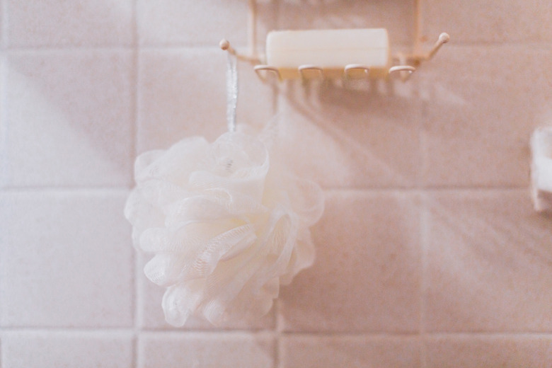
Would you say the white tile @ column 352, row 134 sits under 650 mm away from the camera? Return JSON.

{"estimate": true}

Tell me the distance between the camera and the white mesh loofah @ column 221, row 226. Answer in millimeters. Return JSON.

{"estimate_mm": 343}

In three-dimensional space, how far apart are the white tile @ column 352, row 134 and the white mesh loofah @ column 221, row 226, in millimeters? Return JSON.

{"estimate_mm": 137}

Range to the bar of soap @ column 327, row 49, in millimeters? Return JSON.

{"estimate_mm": 381}

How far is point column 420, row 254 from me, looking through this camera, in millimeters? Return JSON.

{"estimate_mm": 418}

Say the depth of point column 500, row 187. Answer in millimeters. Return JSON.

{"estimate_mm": 415}

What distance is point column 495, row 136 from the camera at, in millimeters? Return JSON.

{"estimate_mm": 415}

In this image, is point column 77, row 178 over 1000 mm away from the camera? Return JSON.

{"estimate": false}

